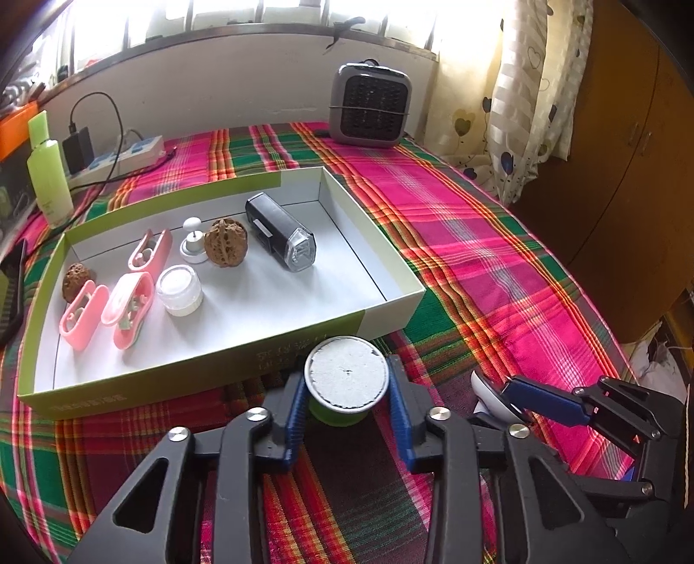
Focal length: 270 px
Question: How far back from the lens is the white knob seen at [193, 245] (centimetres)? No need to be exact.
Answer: 15

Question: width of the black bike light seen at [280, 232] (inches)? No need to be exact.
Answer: 1

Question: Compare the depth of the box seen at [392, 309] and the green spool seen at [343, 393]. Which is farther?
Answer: box

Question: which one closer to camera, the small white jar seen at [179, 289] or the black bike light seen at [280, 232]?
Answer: small white jar

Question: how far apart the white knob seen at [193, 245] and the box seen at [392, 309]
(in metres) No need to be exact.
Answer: 0.13

